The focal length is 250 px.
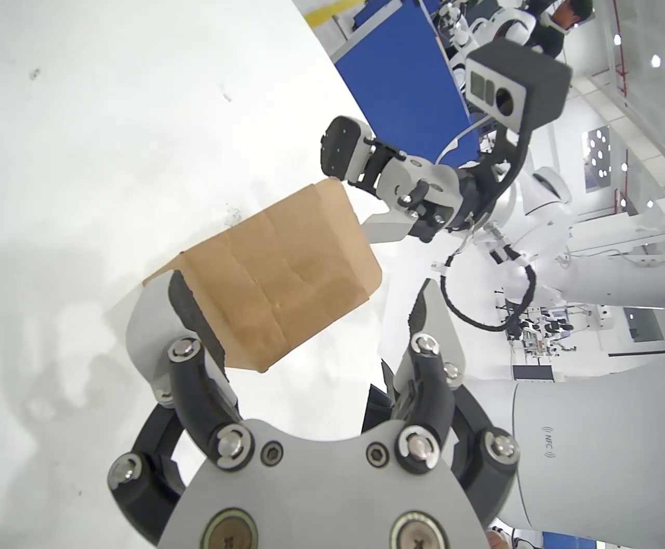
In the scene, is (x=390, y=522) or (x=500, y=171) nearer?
(x=390, y=522)

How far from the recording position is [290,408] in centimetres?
24.9

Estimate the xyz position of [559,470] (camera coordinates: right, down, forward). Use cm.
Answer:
(29.8, 23.9, 28.0)

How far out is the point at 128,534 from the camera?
0.137m

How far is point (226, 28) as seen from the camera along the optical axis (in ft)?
0.883

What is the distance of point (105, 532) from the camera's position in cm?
12.9

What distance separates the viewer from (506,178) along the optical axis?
20.4 cm

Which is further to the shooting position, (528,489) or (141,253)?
(528,489)

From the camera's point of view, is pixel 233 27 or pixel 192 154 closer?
pixel 192 154

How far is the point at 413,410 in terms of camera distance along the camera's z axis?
6.6 centimetres

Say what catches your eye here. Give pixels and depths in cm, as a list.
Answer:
- carton [281, 281]: 13.6 cm

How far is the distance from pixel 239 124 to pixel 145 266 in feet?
0.606

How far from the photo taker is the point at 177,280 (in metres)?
0.095

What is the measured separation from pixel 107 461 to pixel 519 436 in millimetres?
453

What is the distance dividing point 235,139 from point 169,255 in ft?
0.482

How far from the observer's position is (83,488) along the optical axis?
12.8 centimetres

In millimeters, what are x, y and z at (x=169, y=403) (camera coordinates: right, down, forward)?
(-49, 38, 76)

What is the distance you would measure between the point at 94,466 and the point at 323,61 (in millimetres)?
587
